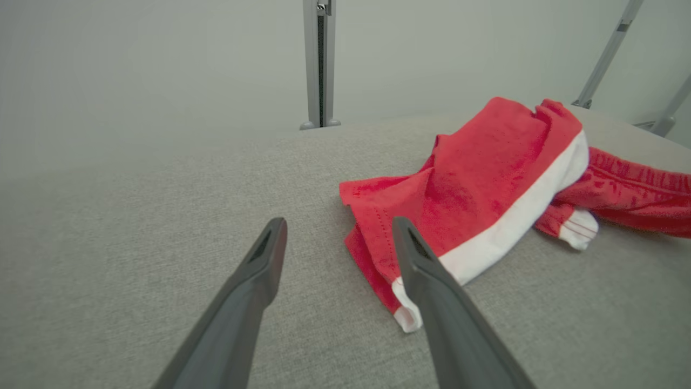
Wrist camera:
the shorts seen at [475, 178] distance to camera ... 189 mm
deeper of the spot at pixel [415, 98] and the spot at pixel [313, 240] ... The spot at pixel [415, 98]
est. distance the shorts seen at [475, 178] to the spot at pixel [58, 92] ... 728 mm
